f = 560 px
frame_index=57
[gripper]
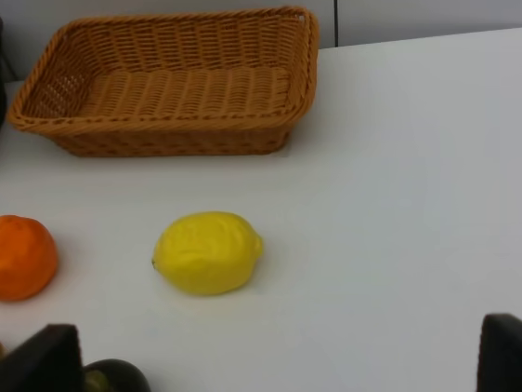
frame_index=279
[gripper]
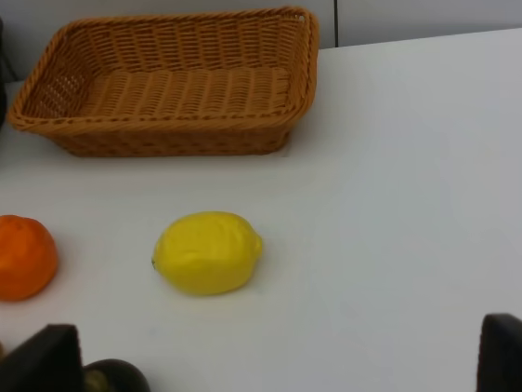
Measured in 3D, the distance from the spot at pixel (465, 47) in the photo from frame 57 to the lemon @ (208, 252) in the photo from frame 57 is 40.7 cm.
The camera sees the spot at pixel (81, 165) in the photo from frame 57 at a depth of 58.1 cm.
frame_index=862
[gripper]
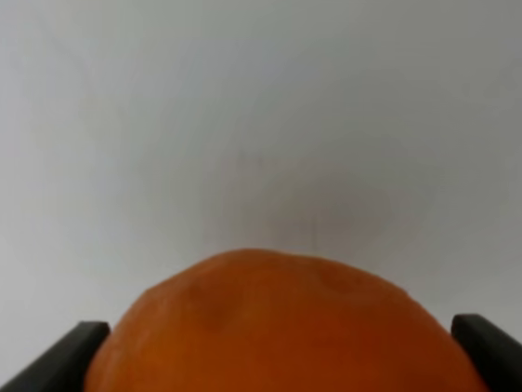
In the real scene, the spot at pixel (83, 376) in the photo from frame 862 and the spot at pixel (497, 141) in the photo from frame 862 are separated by 12.8 cm, point to point.
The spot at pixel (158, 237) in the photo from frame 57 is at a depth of 49.9 cm.
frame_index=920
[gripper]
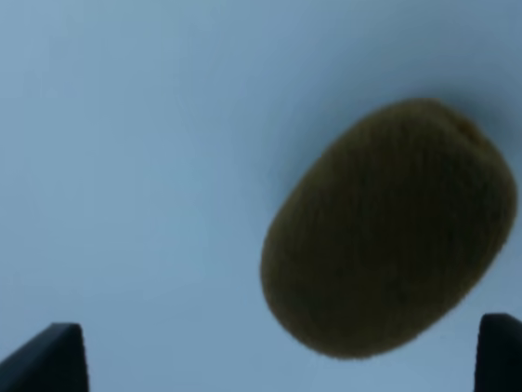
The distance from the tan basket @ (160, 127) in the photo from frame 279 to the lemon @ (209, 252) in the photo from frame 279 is 14.0 cm.
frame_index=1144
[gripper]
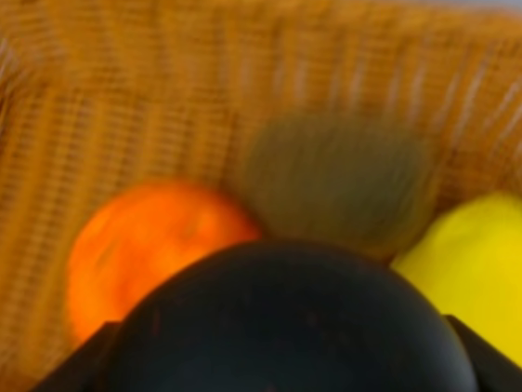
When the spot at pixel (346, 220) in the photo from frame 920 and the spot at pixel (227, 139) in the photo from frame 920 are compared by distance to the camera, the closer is the spot at pixel (346, 220) in the photo from frame 920.
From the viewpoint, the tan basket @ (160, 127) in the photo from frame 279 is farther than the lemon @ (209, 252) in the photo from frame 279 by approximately 8.0 cm.
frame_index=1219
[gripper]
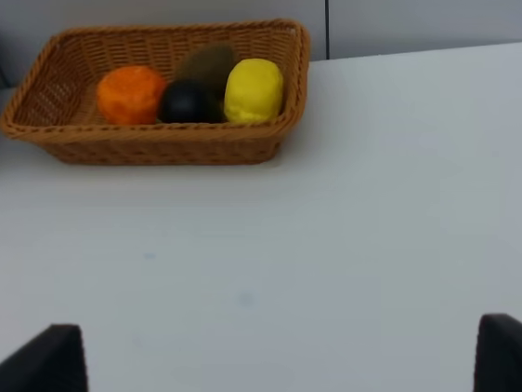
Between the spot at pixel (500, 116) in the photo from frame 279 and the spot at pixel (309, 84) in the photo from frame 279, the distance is 19.1 cm.
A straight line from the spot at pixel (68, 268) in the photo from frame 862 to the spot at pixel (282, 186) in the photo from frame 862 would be 6.8 cm long.
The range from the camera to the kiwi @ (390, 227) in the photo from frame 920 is 14.1 cm.
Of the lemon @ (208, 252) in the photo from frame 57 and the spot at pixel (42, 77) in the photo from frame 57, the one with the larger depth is the spot at pixel (42, 77) in the photo from frame 57.
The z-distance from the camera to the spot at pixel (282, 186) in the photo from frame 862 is 16.4 cm.
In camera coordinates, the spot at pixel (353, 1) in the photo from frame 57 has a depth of 68.3 cm.
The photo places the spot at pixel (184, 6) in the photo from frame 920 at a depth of 16.9 cm.
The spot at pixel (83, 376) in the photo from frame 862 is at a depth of 10.7 cm.
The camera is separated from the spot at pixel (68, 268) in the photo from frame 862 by 16.7 cm.
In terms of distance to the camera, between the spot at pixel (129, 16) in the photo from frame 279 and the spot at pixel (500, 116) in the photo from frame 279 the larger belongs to the spot at pixel (129, 16) in the photo from frame 279.
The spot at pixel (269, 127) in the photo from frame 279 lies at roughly 50.2 cm from the camera.
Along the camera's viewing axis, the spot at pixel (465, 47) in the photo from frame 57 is 64.1 cm out.
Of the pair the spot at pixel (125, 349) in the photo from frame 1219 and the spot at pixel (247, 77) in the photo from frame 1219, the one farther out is the spot at pixel (247, 77) in the photo from frame 1219.
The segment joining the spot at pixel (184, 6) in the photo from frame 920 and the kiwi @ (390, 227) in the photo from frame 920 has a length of 9.0 cm.
